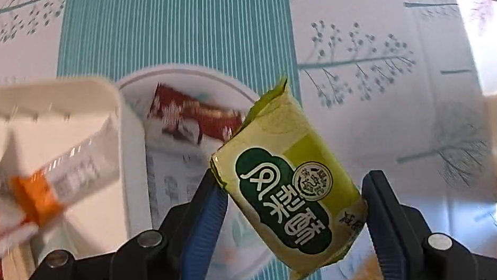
A speaker who always confuses left and right asks for 'the right one' of the dark red wrapped snack and the green snack packet seen at <290, 187> in this picture. Which do they actually want, the green snack packet seen at <290, 187> or the dark red wrapped snack?
the dark red wrapped snack

Does the dark red wrapped snack miss out on being the more distant of it and the green snack packet seen at <290, 187> from the lens?
no

Would denying that the green snack packet seen at <290, 187> is to the left of the dark red wrapped snack be a mistake?
no

Which statement about distance from the camera is true: the green snack packet seen at <290, 187> is nearer or the dark red wrapped snack is nearer?
the green snack packet is nearer

If this photo were printed and then turned round through a full circle, which side would the white tray seen at <12, 108> be on, left or right?
left

